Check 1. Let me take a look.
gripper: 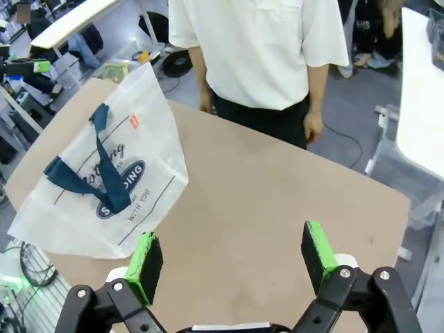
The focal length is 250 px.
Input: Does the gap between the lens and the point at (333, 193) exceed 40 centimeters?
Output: Yes
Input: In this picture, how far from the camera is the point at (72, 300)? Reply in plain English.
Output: Close to 7.8 centimeters.
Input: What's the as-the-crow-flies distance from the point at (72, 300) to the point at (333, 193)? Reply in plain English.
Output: Roughly 54.8 centimeters.
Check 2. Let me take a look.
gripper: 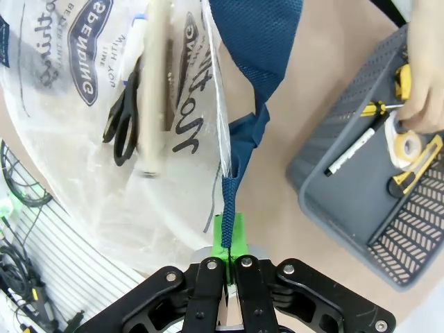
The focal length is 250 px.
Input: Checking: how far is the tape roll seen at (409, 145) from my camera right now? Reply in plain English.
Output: 30.1 centimeters or so.
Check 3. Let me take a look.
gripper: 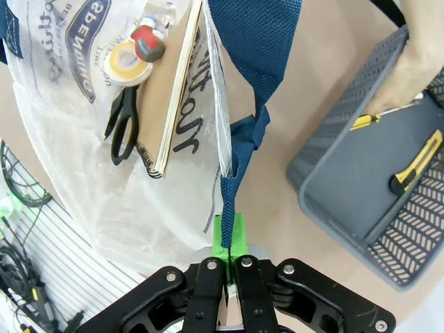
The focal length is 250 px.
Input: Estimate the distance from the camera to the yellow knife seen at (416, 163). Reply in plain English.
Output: Maybe 29.8 centimeters.
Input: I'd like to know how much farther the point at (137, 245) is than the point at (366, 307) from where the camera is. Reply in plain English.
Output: About 30.5 centimeters further away.
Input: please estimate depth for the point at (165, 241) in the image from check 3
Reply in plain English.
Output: 36.9 centimeters or so.
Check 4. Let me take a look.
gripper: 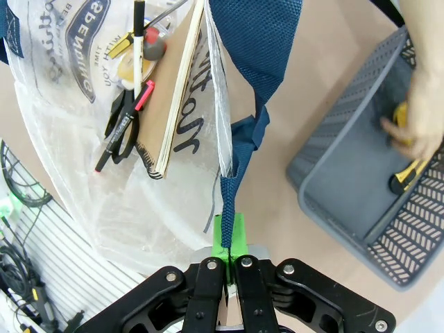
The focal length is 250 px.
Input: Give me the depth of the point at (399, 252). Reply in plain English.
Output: About 29.1 centimeters from the camera.
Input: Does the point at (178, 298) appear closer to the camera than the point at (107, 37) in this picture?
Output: Yes
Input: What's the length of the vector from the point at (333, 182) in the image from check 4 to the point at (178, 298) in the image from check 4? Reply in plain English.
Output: Looks like 30.1 centimeters.
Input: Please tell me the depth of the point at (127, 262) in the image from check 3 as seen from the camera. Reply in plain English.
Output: The depth is 37.8 centimeters.
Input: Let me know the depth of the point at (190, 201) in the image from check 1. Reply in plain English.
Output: It's 62.8 centimeters away.
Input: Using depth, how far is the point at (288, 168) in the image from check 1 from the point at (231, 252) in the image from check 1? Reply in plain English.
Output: Straight line: 24.9 centimeters.
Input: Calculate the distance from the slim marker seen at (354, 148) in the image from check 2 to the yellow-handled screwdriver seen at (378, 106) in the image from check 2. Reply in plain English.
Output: approx 7.5 centimeters
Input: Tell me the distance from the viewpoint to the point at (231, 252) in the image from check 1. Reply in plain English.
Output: 52.3 centimeters or so.
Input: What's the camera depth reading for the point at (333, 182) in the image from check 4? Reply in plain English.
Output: It's about 33.2 centimeters away.
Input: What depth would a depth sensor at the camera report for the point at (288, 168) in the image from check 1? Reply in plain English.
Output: The camera is 60.8 centimeters from the point at (288, 168) in the image from check 1.
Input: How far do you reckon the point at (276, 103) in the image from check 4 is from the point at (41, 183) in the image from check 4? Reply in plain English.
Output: 41.7 centimeters
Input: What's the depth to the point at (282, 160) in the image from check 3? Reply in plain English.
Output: Roughly 34.6 centimeters from the viewpoint.
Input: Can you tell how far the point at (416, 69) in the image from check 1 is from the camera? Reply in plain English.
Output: Estimated at 63.8 centimeters.
